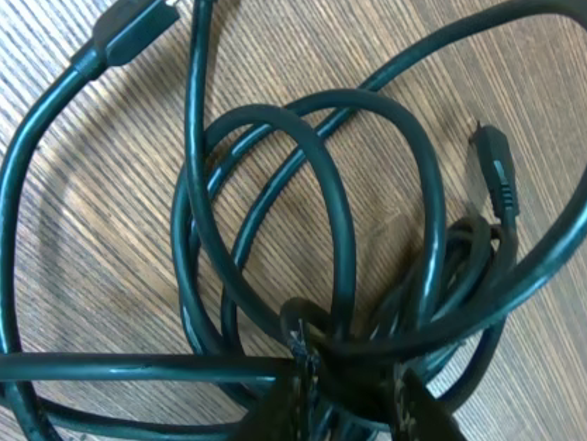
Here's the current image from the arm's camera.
1. Find how much deeper the point at (396, 207) is than the point at (128, 95) in this image. [metres] Just the number.
0.036
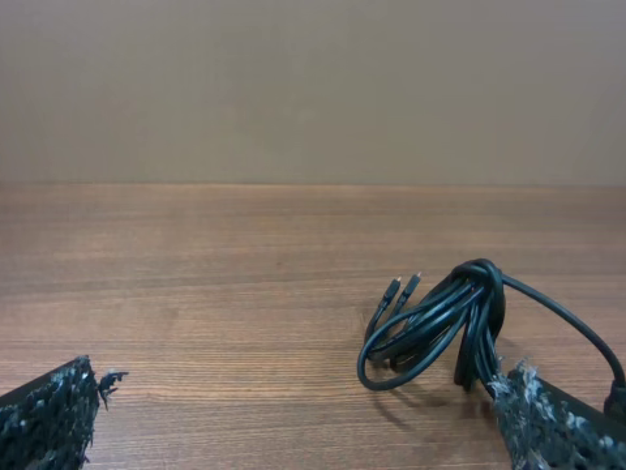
2. Find how much deeper the plain beige wall at (304, 78) is than the point at (14, 287) in this image. [metres] Just the number.
0.168
